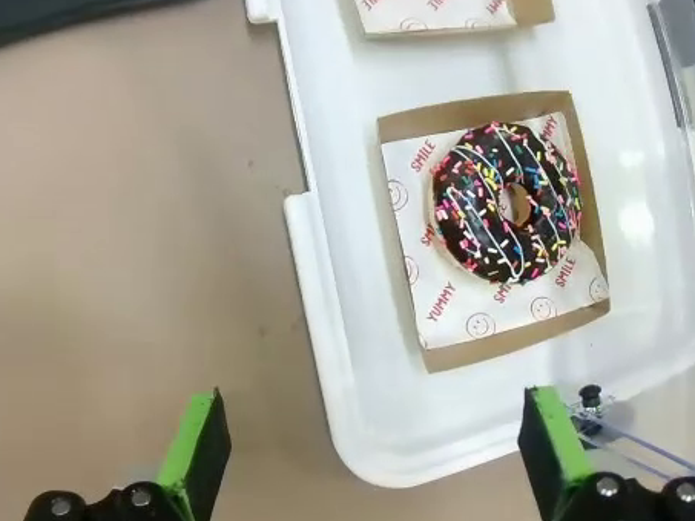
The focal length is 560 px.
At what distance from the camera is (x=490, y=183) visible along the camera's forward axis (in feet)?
0.947

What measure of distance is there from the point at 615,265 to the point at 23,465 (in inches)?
16.12

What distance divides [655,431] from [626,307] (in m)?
0.112

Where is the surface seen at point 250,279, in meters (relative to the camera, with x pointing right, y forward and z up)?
(-0.054, 0.309, -0.011)

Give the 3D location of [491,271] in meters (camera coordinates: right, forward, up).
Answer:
(0.079, 0.296, -0.007)

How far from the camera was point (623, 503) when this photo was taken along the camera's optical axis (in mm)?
93

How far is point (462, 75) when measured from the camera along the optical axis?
325mm

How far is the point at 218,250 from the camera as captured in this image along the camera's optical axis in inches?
12.02

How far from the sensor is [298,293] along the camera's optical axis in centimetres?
31.5

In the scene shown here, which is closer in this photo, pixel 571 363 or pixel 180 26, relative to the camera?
pixel 180 26

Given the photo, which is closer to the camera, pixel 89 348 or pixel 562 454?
pixel 562 454

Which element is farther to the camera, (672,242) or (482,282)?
(672,242)

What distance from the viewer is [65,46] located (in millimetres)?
281

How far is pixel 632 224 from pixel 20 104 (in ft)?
1.335

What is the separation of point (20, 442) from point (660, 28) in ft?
1.706

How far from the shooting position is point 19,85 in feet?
0.907

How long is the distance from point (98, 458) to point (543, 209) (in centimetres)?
29.9

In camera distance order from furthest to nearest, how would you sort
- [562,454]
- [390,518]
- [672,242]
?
[672,242] > [390,518] > [562,454]

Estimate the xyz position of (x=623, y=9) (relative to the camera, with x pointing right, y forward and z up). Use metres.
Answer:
(0.207, 0.349, 0.185)

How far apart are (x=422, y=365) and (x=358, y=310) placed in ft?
0.173

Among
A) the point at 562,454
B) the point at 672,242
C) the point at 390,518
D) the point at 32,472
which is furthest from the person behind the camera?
the point at 672,242

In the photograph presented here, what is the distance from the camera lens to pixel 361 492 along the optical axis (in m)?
0.328

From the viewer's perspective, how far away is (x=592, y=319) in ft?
1.045
